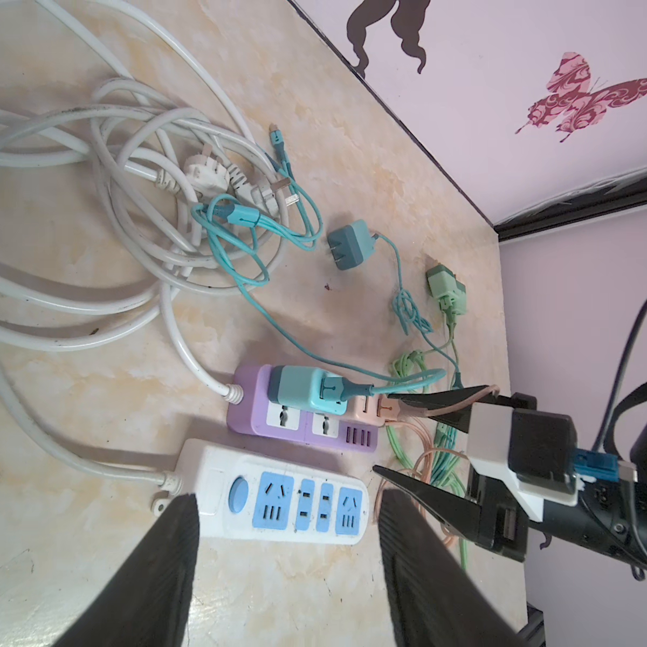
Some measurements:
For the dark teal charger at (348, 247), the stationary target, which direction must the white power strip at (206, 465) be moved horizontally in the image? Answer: right
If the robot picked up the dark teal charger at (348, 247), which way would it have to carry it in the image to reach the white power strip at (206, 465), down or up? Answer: down
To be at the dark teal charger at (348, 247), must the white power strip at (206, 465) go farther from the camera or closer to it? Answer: farther
